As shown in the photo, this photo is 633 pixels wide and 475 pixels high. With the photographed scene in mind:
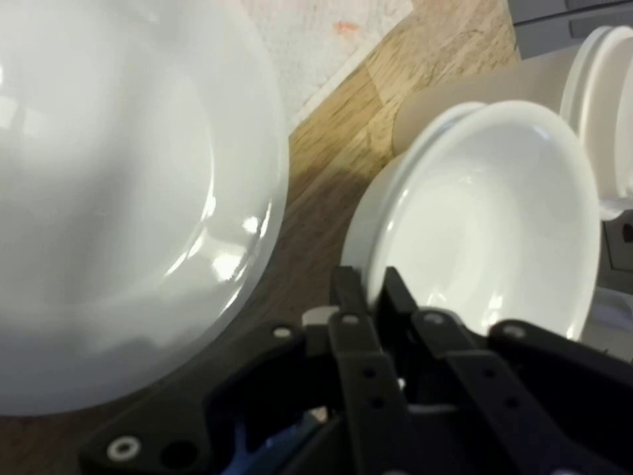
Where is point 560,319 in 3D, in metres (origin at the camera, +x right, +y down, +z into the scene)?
(0.104, 0.035, 0.217)

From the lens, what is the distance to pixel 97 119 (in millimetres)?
165

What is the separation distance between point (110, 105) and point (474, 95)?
7.65 inches

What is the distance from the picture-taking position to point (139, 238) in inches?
7.12

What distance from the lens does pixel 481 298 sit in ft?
0.739

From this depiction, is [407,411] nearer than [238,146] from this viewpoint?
Yes

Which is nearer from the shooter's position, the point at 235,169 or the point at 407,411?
the point at 407,411

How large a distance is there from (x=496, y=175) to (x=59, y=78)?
0.548ft

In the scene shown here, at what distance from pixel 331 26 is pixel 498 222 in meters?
0.127

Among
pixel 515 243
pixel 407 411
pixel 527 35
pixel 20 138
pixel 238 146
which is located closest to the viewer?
pixel 407 411

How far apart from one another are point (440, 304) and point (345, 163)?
96mm

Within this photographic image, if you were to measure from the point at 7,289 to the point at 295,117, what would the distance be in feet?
0.487

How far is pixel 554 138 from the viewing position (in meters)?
0.182

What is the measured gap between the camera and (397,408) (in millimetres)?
89

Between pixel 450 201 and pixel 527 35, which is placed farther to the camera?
pixel 527 35

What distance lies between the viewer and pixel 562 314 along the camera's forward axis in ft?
0.711

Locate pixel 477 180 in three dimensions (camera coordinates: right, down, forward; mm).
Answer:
(66, -24, 206)

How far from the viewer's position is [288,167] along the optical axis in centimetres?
22.2

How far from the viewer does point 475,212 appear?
216 millimetres

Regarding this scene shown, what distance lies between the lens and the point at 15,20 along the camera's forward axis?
5.60 inches

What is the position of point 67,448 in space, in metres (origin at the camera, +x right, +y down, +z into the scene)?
(-0.099, 0.084, 0.185)

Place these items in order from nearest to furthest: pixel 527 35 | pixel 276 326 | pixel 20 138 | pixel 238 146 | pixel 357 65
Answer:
pixel 276 326
pixel 20 138
pixel 238 146
pixel 357 65
pixel 527 35

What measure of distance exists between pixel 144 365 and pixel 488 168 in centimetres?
15.4
